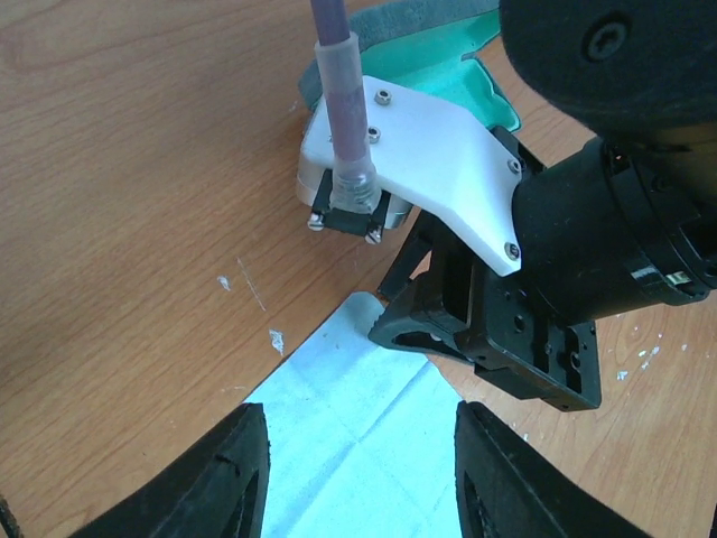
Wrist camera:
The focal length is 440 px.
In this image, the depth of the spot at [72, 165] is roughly 20cm.
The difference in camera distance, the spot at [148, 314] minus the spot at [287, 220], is -4cm.
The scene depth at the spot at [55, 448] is 17cm.
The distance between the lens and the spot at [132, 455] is 18cm.
